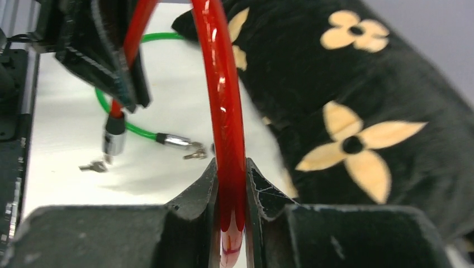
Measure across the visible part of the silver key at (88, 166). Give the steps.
Physical size ≈ 3.9 cm
Endpoints: (79, 166), (105, 166)
Size in the image = 105 - 79 = 26 px
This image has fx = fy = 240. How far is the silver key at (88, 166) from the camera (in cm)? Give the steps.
Depth = focal length · physical size / size in the image = 240 · 3.9 / 26 = 36.0 cm
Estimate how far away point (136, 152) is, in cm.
41.5
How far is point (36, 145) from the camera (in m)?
0.383
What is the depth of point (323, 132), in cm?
36.9
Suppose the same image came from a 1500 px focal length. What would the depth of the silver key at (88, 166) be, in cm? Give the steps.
Depth = focal length · physical size / size in the image = 1500 · 3.9 / 26 = 225.0 cm
